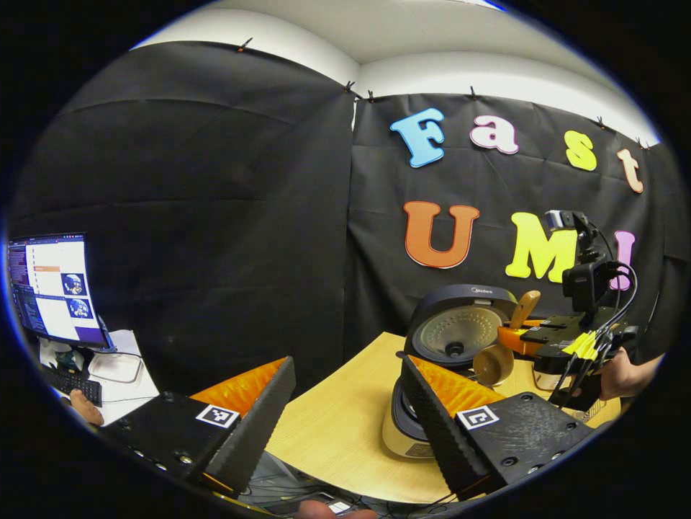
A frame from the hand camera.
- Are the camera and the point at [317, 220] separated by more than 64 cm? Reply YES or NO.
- YES
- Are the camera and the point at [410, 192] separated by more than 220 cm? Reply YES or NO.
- NO
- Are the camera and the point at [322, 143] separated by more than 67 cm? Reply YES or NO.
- YES
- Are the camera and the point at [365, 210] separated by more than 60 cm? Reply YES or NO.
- YES
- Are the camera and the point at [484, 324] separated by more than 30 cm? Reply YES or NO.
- YES
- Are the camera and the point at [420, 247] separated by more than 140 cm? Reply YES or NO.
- NO
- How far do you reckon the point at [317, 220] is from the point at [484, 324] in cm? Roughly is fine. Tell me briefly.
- ~77 cm
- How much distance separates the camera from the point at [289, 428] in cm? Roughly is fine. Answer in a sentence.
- It's roughly 36 cm from the lens.
